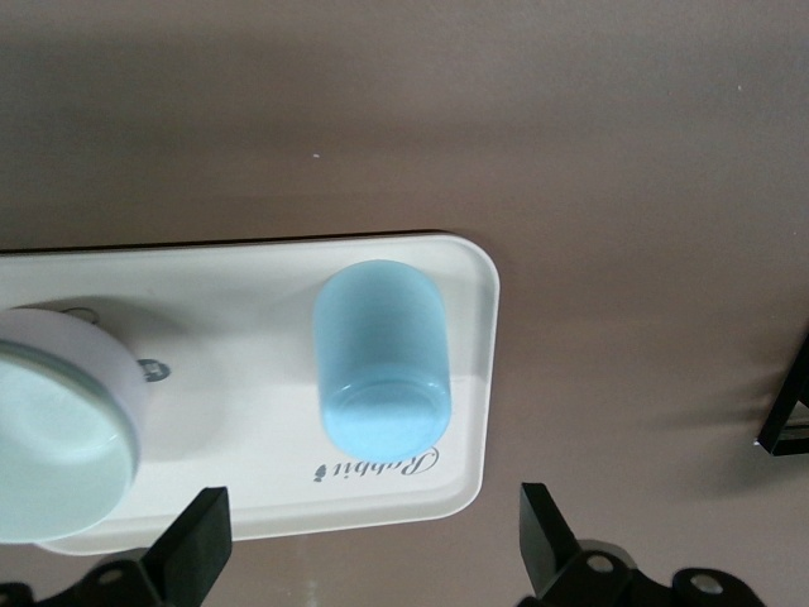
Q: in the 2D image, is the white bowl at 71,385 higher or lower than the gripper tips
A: higher
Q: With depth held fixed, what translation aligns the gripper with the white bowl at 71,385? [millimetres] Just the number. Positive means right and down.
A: (-138, -24)
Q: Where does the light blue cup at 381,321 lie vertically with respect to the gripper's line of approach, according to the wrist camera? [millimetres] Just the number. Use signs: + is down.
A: -51
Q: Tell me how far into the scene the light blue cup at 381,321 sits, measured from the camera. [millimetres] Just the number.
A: 220
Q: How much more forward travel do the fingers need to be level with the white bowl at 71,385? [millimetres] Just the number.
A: 51
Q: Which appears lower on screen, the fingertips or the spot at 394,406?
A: the fingertips
